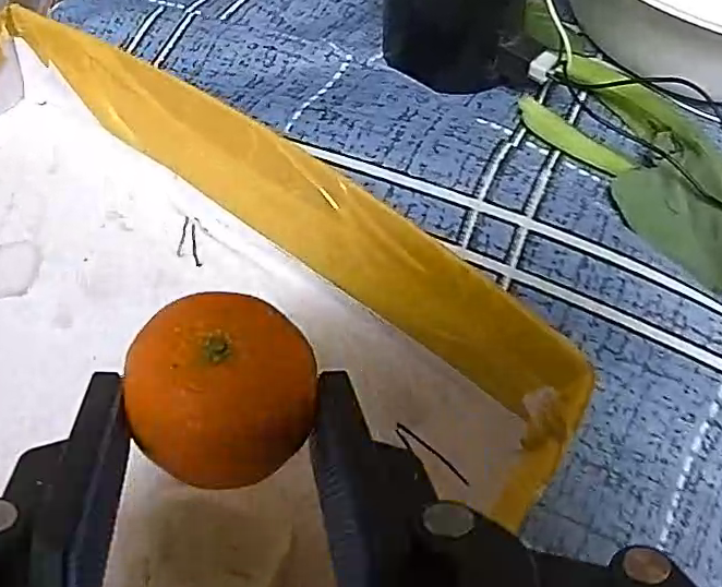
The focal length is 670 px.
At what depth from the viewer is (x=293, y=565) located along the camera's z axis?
149mm

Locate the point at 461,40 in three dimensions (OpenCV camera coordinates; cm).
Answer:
(4.0, -9.0, 23.2)

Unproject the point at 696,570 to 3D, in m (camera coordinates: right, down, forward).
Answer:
(0.092, 0.074, 0.153)

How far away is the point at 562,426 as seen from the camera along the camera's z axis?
0.135 metres

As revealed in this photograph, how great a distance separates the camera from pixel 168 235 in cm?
19.9

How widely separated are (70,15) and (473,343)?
0.231 metres

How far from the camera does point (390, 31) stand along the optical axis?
0.815 ft

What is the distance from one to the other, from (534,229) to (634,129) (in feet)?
0.243

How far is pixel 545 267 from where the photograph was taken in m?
0.190

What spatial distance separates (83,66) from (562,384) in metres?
0.175

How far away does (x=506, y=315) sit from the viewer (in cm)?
15.1

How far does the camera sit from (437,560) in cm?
7.6

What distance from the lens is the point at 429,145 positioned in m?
0.222

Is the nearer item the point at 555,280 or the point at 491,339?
the point at 491,339

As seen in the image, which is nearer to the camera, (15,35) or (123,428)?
(123,428)

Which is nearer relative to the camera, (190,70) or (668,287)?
(668,287)

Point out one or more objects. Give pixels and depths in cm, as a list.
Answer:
- round orange (220, 390): 10.1 cm

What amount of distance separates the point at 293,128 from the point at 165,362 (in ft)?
0.440
